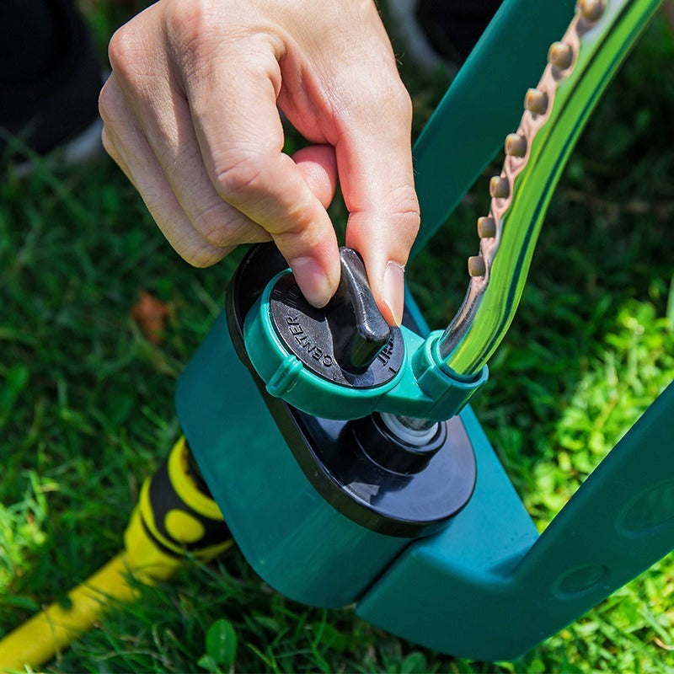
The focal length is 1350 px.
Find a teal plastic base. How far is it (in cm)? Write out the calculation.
Pixel: (270, 486)
Opposite edges: (189, 365), (350, 602)
Size in pixels = sqrt((350 - 189)^2 + (602 - 365)^2) = 287 px
Physical size: about 8.2 cm
Distance from the camera = focal length * physical size / size in pixels = 1350 * 8.2 / 287 = 38.6 cm
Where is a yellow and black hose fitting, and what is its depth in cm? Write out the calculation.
Pixel: (175, 515)
Opposite edges: (162, 574), (184, 439)
Size in pixels = sqrt((184 - 162)^2 + (574 - 439)^2) = 137 px
Physical size: about 4.4 cm
Distance from the camera = focal length * physical size / size in pixels = 1350 * 4.4 / 137 = 43.4 cm
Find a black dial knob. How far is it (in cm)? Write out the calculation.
Pixel: (339, 328)
Opposite edges: (279, 280), (395, 372)
Size in pixels = sqrt((395 - 279)^2 + (372 - 280)^2) = 148 px
Physical size: about 3.8 cm
Distance from the camera = focal length * physical size / size in pixels = 1350 * 3.8 / 148 = 34.7 cm
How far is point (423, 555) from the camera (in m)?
0.374
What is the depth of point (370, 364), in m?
0.343
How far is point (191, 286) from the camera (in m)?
0.545
